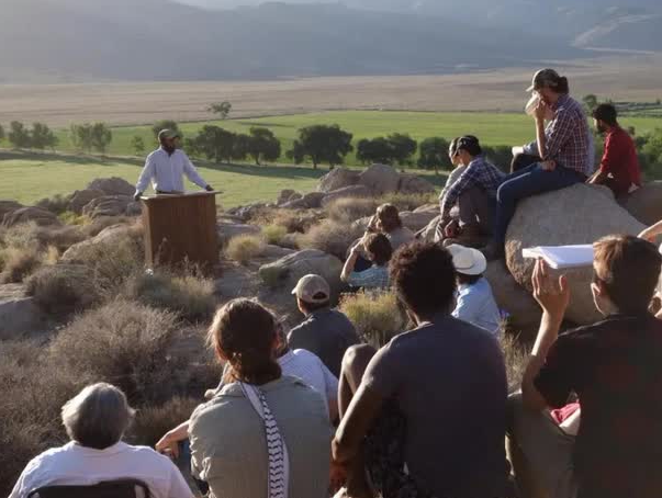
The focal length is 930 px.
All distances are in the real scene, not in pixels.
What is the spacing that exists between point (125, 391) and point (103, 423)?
4.83 m

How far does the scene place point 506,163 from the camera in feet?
134

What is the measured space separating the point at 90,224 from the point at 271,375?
1840 centimetres

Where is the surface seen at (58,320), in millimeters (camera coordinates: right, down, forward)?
(-3508, 926, 11945)

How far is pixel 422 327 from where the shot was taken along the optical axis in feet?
12.4

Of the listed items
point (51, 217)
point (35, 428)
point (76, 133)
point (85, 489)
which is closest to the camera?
point (85, 489)

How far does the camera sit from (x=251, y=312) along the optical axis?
380 cm

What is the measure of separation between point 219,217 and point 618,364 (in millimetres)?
19208

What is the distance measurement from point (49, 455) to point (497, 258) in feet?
21.1

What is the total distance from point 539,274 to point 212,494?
1641 mm

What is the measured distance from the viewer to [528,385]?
3766mm

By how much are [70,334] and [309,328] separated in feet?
13.9

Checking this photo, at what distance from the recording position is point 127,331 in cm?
885

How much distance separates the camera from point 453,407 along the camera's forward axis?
3710 mm

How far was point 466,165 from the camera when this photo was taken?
944 centimetres

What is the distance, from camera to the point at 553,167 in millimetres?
8913

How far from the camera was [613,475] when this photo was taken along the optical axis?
3489mm

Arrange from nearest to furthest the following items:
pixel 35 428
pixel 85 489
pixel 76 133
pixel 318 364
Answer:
pixel 85 489 < pixel 318 364 < pixel 35 428 < pixel 76 133

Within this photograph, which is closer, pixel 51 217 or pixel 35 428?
pixel 35 428

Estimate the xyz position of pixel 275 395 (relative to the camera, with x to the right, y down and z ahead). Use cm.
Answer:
(-23, 59, 376)

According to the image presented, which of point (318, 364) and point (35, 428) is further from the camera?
point (35, 428)

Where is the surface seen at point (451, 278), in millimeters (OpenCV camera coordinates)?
(501, 121, 3851)
